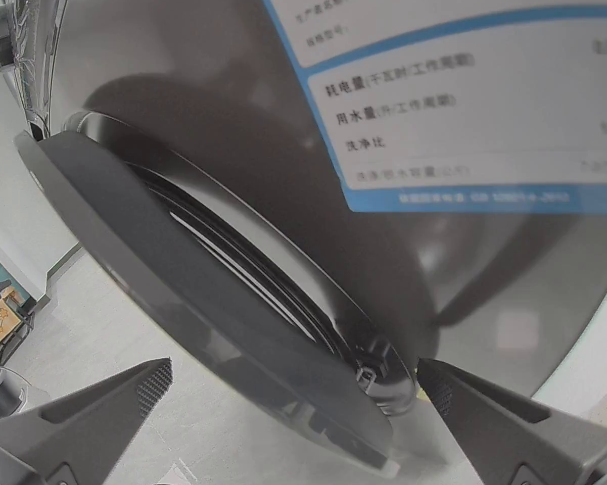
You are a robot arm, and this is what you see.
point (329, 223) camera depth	0.080 m
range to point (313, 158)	0.065 m
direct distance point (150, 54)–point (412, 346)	0.150 m
